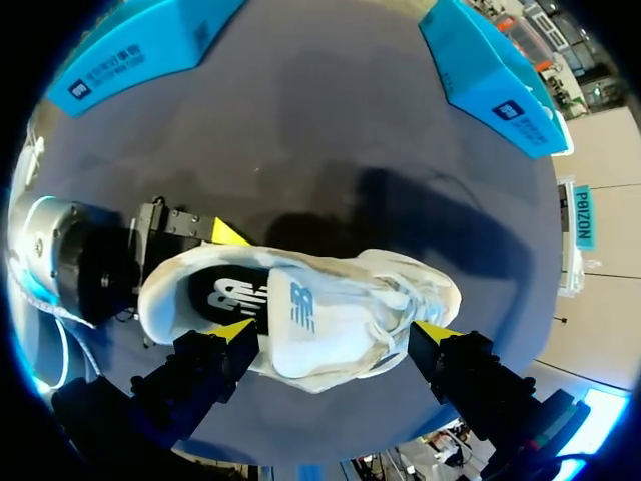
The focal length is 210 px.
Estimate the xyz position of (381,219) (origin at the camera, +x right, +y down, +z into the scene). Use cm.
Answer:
(5.3, -3.0, 23.4)

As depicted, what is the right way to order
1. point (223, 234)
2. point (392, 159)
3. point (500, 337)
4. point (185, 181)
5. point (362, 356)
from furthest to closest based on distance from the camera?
point (500, 337) → point (392, 159) → point (185, 181) → point (223, 234) → point (362, 356)

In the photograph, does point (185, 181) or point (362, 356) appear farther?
point (185, 181)

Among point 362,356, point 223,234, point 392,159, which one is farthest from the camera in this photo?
point 392,159

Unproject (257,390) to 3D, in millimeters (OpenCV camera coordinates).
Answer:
(-93, 175, 201)

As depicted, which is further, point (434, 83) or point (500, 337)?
point (500, 337)

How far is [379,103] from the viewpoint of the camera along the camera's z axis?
0.762ft

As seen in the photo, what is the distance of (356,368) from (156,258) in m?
0.228

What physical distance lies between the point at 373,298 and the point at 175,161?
0.808ft

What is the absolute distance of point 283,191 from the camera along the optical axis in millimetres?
208

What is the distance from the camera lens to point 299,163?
21.1 centimetres

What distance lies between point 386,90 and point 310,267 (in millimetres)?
277

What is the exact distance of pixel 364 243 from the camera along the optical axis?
0.230 metres

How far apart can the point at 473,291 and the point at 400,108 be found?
295mm

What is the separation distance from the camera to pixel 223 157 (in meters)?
0.190

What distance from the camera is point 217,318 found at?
0.157 meters

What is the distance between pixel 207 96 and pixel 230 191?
0.143 m

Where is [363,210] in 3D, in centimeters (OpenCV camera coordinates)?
(3.1, -3.9, 22.9)

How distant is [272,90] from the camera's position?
0.654 feet

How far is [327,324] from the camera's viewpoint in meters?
0.115

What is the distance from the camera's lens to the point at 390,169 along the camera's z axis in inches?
9.30

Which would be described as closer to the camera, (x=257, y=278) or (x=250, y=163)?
(x=257, y=278)

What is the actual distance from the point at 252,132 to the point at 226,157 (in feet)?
0.132
